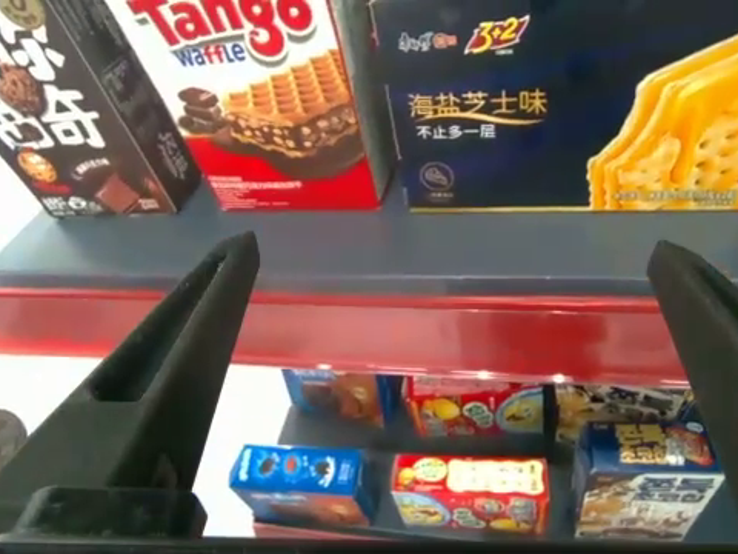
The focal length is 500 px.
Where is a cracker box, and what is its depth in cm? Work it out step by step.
Position in the image: (455, 491)
Opposite edges: (393, 488), (548, 497)
Size in pixels = √((548 - 393)² + (497 - 488)²) = 155 px
Actual size ≈ 14.5 cm
Distance from the camera = focal length · actual size / size in pixels = 500 · 14.5 / 155 = 46.8 cm
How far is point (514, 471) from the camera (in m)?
0.475
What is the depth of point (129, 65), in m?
0.252
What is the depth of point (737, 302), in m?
0.099
